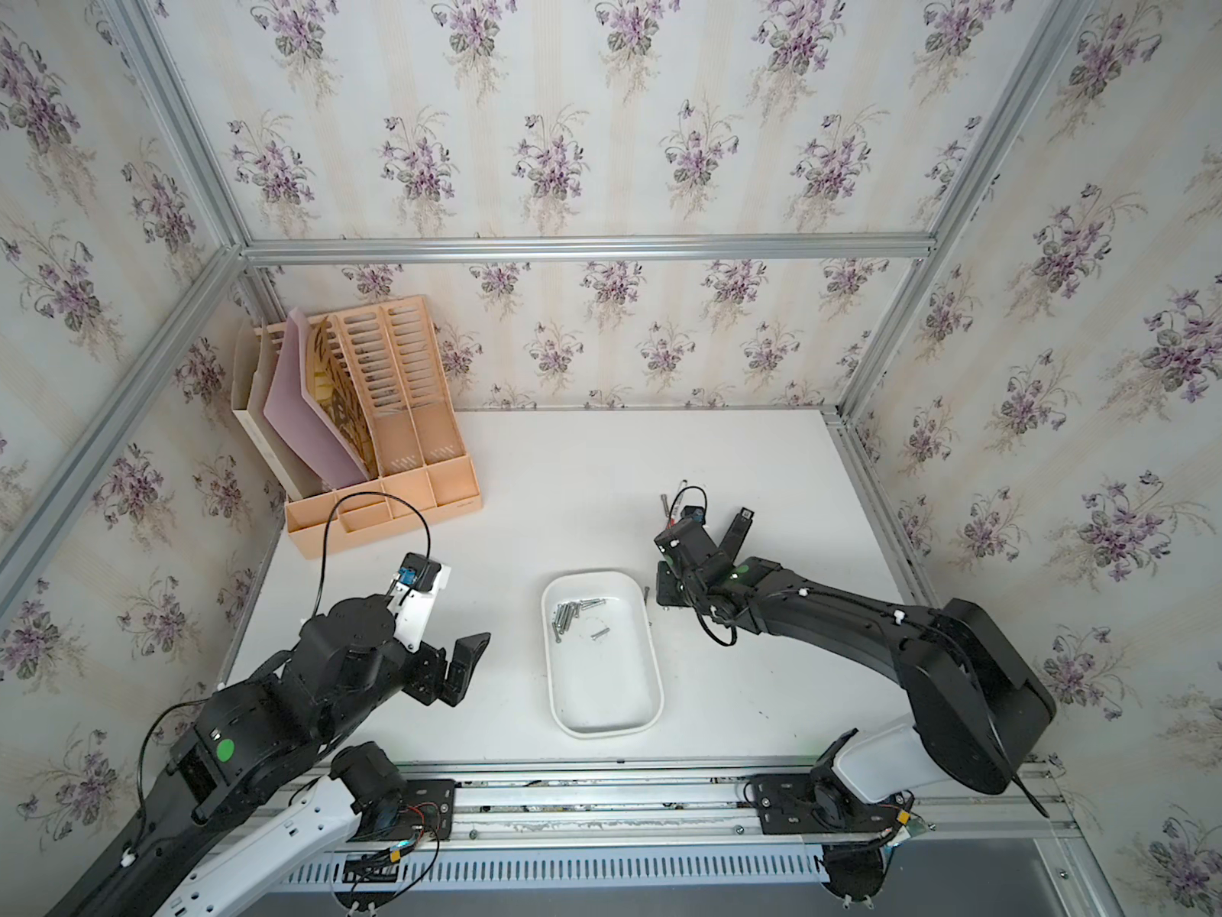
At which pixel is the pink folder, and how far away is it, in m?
(284, 401), 0.839 m
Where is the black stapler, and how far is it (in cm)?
(734, 538), 99.7 cm
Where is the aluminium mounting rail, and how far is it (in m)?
(554, 810), 0.758 m
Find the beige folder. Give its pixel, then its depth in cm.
(257, 350), 88.6 cm
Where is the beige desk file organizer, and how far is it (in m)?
(382, 369), 1.112 m
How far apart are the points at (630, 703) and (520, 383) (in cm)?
68.5
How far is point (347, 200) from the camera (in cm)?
92.7
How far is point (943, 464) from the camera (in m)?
1.009
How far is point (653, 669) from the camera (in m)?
0.811
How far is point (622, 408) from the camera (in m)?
1.273
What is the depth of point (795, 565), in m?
0.983
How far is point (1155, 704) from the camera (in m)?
0.661
